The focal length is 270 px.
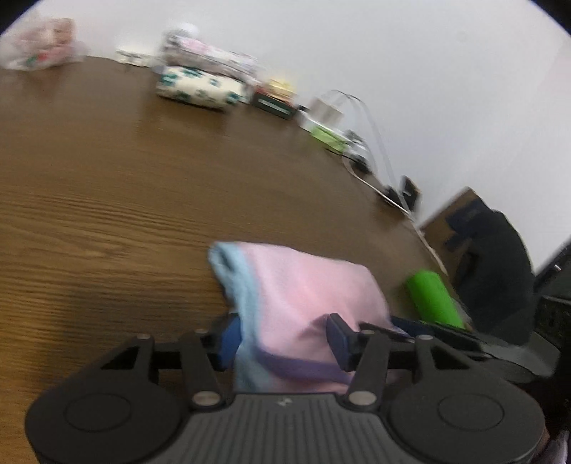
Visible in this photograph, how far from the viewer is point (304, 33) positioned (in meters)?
0.494

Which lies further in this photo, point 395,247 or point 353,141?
point 353,141

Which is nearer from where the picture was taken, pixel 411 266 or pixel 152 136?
pixel 152 136

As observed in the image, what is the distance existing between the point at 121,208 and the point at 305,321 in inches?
6.37

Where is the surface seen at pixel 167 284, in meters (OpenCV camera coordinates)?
(-0.077, 0.018, 0.162)

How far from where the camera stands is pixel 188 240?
196 millimetres

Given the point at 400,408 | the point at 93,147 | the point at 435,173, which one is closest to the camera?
the point at 400,408

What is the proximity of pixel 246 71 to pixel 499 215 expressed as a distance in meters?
0.912

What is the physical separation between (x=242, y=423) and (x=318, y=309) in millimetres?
126

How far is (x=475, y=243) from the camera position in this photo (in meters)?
0.728

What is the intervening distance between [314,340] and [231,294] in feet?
0.196

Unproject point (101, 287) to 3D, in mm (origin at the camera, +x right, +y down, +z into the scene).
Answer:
(-112, 19, 133)

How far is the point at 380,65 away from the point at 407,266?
62.7 centimetres

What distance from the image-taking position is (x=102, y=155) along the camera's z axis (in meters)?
0.200

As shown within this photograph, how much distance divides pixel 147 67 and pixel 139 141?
0.383 metres

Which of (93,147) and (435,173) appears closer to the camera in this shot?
(93,147)

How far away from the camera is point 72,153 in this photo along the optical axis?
7.00 inches

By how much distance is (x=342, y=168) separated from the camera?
0.538m

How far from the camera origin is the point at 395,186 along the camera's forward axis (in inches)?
39.61

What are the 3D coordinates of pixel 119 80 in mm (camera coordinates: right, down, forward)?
(-297, -317, 325)

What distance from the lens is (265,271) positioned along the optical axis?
174 millimetres

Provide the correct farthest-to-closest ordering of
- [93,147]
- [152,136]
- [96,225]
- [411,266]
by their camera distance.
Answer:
[411,266], [152,136], [93,147], [96,225]

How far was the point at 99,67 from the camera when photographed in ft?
1.066
